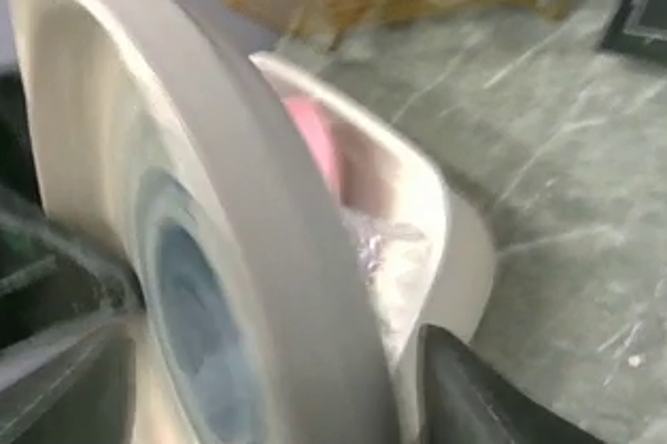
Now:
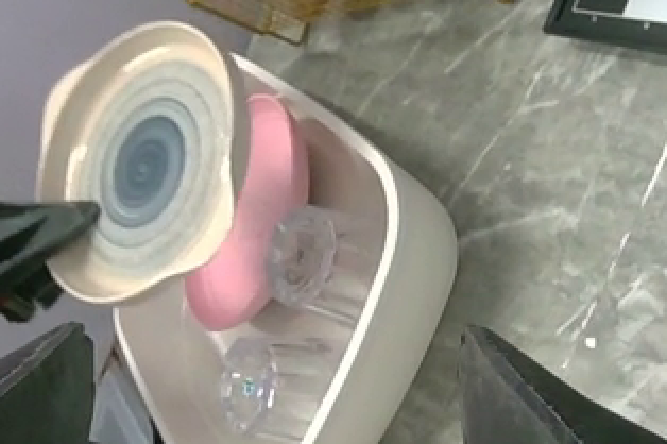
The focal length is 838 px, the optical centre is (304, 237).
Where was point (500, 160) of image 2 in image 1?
[542, 175]
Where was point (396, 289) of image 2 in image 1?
[439, 299]
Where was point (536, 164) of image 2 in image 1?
[581, 181]
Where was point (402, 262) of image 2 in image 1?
[447, 271]
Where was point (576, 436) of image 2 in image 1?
on the gripper
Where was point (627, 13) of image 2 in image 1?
out of view
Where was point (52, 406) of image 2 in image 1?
on the gripper
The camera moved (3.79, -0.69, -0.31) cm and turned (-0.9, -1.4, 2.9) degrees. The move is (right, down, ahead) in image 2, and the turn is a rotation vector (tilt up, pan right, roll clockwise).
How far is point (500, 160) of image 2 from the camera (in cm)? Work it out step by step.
In image 1: (542, 175)
Lens distortion: small
With the camera's turn undone = (542, 175) rotated by (0.9, 1.4, -2.9) degrees = (561, 149)
Parallax in x = 561 − 500 = 61 px
Pixels from centre = 561 − 304 = 257 px
Depth = (focal length × move right − pixels from centre × move ahead) / parallax = (838 × 3.79 − 257 × (-0.31)) / 61 = (3176.02 − (-79.67)) / 61 = 3255.69 / 61 = 53.4 cm
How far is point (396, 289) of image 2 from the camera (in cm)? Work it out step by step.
In image 1: (439, 299)
Lens distortion: small
With the camera's turn undone = (439, 299) rotated by (0.9, 1.4, -2.9) degrees = (463, 279)
Parallax in x = 463 − 396 = 67 px
Pixels from centre = 463 − 304 = 159 px
Depth = (focal length × move right − pixels from centre × move ahead) / parallax = (838 × 3.79 − 159 × (-0.31)) / 67 = (3176.02 − (-49.29)) / 67 = 3225.31 / 67 = 48.1 cm
